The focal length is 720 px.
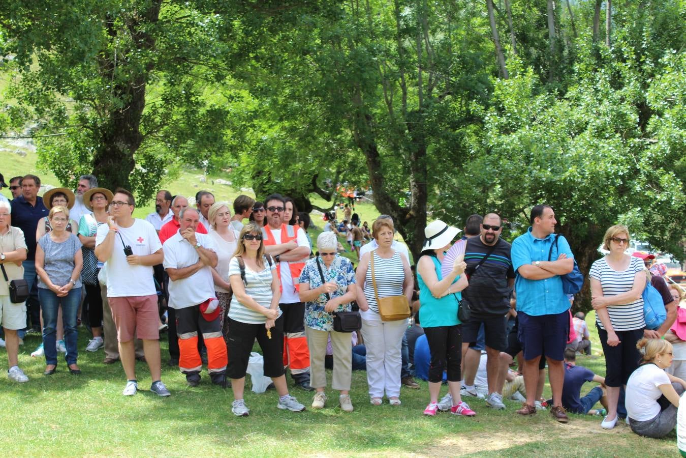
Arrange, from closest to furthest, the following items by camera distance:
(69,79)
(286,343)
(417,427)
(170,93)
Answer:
(417,427), (286,343), (69,79), (170,93)

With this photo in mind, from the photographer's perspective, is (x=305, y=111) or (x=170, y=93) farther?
(x=305, y=111)

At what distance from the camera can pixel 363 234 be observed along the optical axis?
3212cm

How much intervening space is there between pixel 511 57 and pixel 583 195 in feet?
12.8

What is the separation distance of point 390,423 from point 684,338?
336 cm

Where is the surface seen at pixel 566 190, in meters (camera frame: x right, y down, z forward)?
(4.27, -0.73, 13.76)

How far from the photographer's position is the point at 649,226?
14.5 m

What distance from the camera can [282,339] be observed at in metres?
6.93

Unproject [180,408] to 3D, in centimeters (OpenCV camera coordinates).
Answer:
(-155, 171, 687)

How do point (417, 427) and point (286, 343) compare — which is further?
point (286, 343)

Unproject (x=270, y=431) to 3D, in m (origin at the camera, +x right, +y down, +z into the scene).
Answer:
(-0.63, 1.75, 6.25)

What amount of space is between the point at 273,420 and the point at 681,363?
438 centimetres

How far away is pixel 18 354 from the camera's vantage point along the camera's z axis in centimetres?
833

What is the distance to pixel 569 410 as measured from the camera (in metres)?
8.04

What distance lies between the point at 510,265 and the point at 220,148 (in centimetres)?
755

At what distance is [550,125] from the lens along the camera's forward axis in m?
14.4

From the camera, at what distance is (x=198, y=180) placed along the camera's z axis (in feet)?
144

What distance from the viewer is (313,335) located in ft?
24.0

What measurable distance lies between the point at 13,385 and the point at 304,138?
10631 mm

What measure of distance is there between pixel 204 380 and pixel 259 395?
819mm

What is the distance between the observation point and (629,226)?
521 inches

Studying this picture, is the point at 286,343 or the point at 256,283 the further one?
the point at 286,343

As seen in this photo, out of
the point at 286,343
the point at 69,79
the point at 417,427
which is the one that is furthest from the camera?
the point at 69,79
